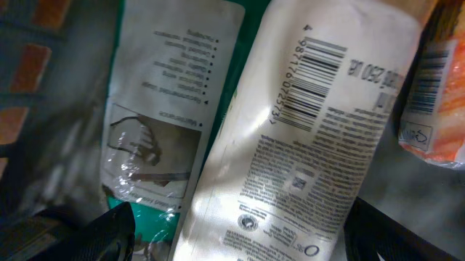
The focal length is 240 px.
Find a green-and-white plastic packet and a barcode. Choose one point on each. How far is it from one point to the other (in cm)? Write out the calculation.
Green-and-white plastic packet: at (178, 35), depth ≈ 11.9 cm
Barcode: at (310, 80), depth ≈ 7.1 cm
Offset across the image ≈ 6.1 cm
Depth offset = 11.9 − 7.1 = 4.8 cm
Straight-line distance = √(offset across the image² + depth offset²) = √(6.1² + 4.8²) = 7.8 cm
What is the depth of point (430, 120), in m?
0.091
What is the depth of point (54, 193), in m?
0.164
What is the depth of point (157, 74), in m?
0.123
